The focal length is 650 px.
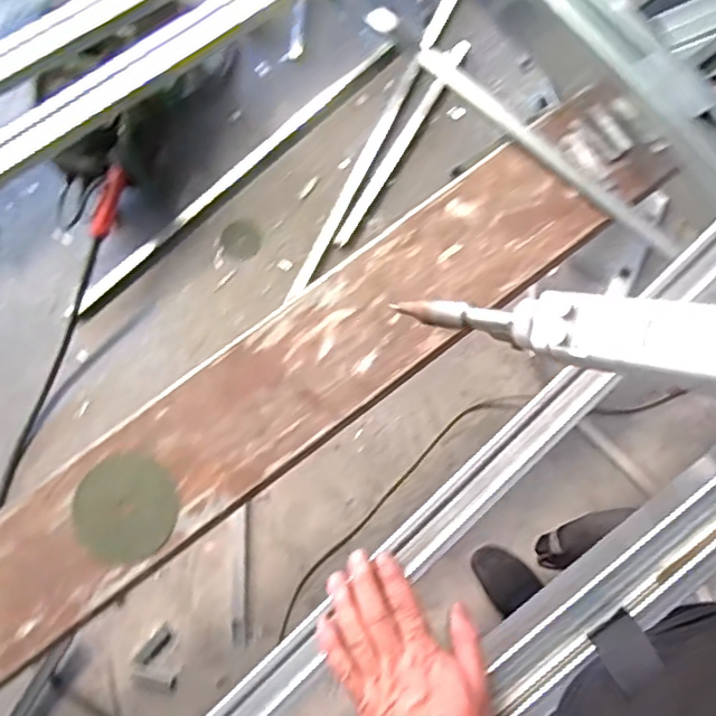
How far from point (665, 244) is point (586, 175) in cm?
11.7

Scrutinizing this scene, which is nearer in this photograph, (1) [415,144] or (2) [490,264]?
(2) [490,264]

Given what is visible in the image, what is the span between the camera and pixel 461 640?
1.749 ft

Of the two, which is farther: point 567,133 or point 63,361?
point 63,361

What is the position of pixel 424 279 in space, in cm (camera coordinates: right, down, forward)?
(7.5, -8.9, 73.9)

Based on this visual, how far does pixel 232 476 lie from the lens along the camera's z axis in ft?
2.261

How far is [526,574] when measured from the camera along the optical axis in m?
1.268

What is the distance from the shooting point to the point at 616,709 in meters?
0.377

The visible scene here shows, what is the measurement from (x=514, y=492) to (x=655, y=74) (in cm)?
84.9

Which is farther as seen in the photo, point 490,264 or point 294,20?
point 294,20

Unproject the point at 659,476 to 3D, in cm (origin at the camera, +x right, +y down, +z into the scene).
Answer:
(58.9, 23.1, 127.6)

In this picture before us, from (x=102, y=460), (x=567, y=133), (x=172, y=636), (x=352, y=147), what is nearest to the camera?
(x=102, y=460)

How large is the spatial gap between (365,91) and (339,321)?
3.328 feet

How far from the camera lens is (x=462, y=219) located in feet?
2.462

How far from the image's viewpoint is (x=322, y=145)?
5.022 feet

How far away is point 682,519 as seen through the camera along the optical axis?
22.45 inches

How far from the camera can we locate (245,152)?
159.5 cm

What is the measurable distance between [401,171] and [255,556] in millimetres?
895

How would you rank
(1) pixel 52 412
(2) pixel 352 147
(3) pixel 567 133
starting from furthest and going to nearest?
(2) pixel 352 147
(1) pixel 52 412
(3) pixel 567 133

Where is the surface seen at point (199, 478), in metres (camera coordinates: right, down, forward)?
(-0.167, 0.127, 0.690)

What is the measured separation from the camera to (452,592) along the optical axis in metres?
1.268

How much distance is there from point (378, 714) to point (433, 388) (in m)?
0.900

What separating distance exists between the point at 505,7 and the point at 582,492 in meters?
0.894
